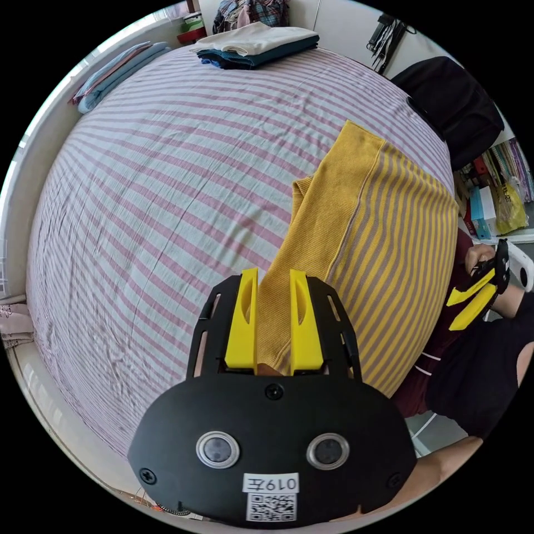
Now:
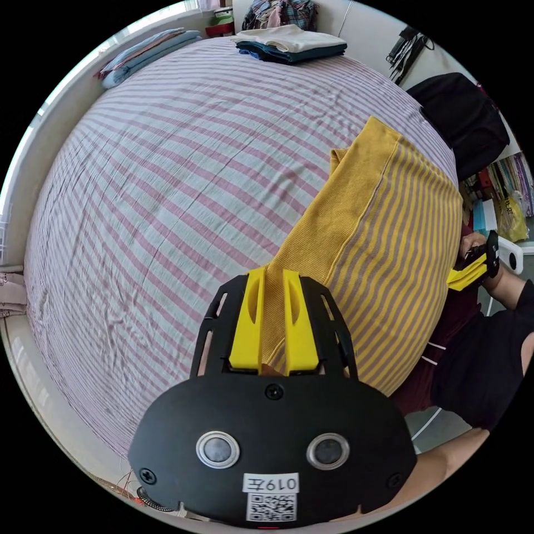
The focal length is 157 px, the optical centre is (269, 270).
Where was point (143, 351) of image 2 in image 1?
[144, 383]
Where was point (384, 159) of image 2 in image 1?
[360, 179]
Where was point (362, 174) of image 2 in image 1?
[331, 209]
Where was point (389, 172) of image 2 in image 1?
[368, 193]
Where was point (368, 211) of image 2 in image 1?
[336, 255]
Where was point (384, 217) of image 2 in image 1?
[357, 257]
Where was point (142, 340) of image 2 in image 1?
[141, 376]
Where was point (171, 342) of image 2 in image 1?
[164, 380]
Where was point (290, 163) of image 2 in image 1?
[245, 208]
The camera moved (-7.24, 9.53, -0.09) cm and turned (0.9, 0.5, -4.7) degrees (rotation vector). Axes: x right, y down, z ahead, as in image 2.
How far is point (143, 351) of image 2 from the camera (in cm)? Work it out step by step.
In image 1: (144, 383)
Lens distortion: too large to triangulate
Estimated depth: about 25.9 cm
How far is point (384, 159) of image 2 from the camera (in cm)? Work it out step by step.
In image 1: (360, 179)
Lens distortion: too large to triangulate
Estimated depth: about 23.3 cm
